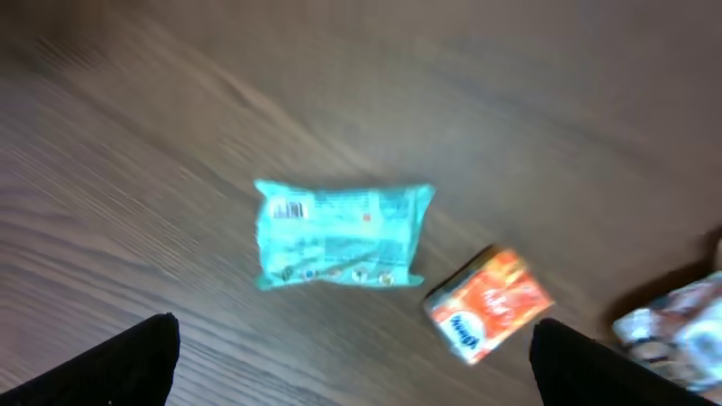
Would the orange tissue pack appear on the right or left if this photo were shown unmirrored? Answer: right
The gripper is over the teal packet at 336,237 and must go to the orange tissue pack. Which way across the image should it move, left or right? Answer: right
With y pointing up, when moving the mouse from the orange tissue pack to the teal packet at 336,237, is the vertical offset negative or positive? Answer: positive
